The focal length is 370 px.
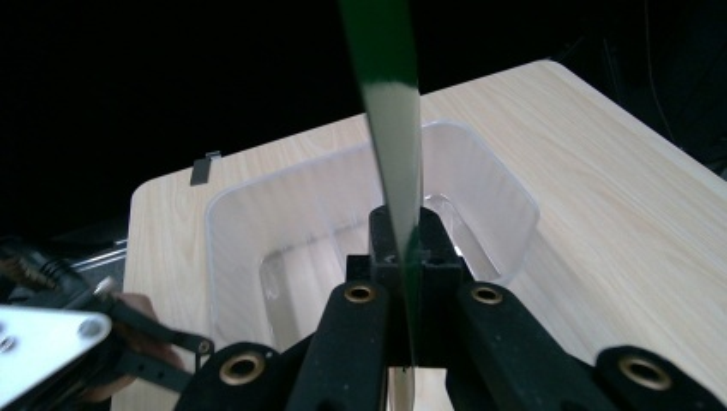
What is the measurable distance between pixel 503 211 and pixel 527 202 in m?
0.04

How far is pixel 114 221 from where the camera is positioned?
1.16 meters

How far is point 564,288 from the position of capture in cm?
32.0

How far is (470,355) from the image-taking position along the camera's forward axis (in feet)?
0.21

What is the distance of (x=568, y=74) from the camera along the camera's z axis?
0.51 meters

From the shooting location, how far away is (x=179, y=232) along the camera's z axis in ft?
1.34

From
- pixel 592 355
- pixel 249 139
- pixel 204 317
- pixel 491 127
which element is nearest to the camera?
pixel 592 355

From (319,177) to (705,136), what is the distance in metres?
1.31

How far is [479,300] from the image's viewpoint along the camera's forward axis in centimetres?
6.8

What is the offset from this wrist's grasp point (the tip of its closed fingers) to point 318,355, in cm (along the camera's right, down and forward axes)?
(-1.6, 1.6, -5.7)

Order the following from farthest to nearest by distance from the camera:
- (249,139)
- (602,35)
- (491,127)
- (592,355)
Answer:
(602,35) → (249,139) → (491,127) → (592,355)

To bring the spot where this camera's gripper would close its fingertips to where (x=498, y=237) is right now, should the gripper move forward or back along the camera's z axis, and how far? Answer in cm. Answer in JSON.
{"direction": "forward", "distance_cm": 21.8}

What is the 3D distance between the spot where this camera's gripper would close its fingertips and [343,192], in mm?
246

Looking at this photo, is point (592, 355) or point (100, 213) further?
point (100, 213)

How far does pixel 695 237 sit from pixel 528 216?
0.624ft

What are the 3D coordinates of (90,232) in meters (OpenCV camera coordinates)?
(-0.855, 0.083, 1.158)

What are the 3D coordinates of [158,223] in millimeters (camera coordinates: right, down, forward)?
(-232, 21, 421)

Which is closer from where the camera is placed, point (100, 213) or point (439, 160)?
point (439, 160)

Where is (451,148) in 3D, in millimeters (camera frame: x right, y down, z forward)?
(83, -54, 349)

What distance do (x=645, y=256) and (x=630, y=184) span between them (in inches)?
3.50

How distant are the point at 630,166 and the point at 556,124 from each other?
95 millimetres

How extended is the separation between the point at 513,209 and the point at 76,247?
54.01 inches

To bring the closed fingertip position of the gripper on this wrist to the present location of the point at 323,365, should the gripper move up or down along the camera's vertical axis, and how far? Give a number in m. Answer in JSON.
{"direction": "down", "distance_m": 0.017}

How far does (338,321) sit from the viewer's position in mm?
63

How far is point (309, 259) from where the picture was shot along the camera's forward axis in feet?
1.21

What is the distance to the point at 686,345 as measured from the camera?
0.28 metres

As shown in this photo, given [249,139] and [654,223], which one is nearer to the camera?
[654,223]
